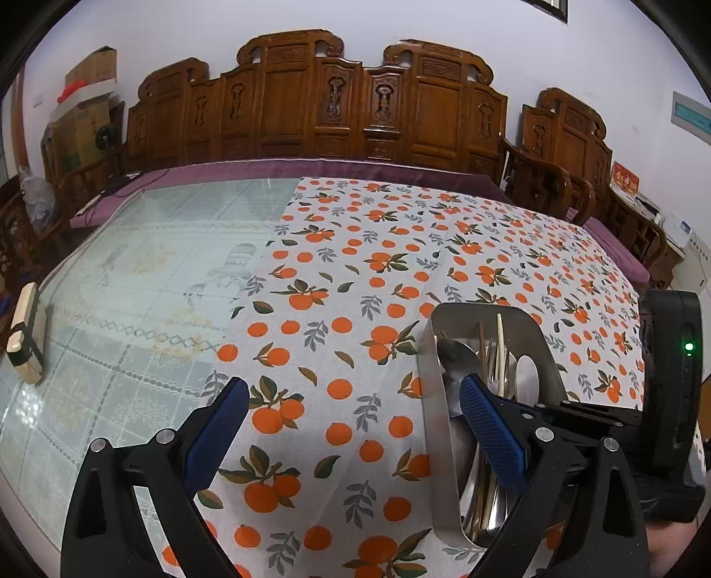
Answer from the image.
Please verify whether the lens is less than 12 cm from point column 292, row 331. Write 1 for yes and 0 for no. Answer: 0
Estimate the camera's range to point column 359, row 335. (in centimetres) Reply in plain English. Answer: The depth of point column 359, row 335 is 27.9 cm.
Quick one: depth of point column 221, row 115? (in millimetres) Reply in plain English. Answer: Measured from the camera, point column 221, row 115 is 1000 mm away.
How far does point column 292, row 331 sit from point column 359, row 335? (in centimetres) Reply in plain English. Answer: From point column 359, row 335 to point column 292, row 331 it is 6.9 cm.
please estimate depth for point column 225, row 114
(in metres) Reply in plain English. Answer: The estimated depth of point column 225, row 114 from the camera is 0.998 m.
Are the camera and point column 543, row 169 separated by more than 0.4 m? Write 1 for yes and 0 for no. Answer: 1
